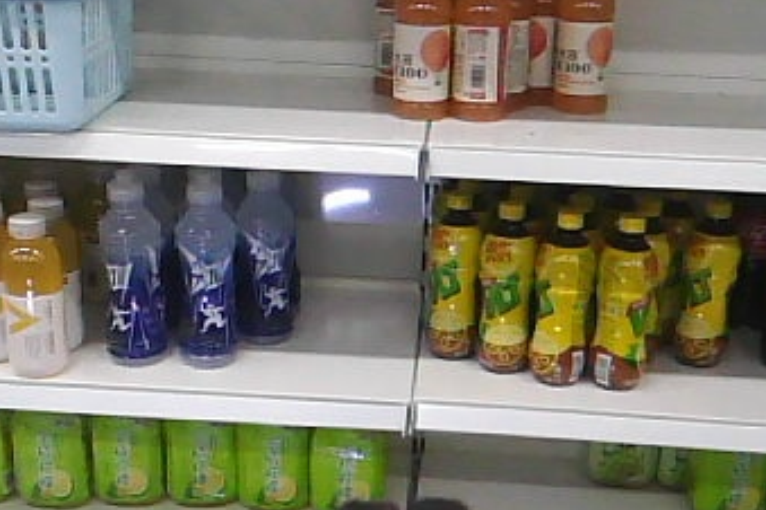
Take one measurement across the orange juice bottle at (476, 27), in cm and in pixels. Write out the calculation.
Actual size ≈ 6.1 cm
Endpoints: (453, 27), (509, 27)
Size in the image = 509 - 453 = 56 px
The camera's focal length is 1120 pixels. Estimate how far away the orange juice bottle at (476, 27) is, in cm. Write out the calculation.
Distance from the camera = focal length * actual size / size in the image = 1120 * 6.1 / 56 = 122.0 cm
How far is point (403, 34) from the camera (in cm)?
121.1
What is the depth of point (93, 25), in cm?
113.2
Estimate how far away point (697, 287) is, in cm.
131.6
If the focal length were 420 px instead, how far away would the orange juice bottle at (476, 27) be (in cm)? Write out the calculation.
Distance from the camera = focal length * actual size / size in the image = 420 * 6.1 / 56 = 45.8 cm
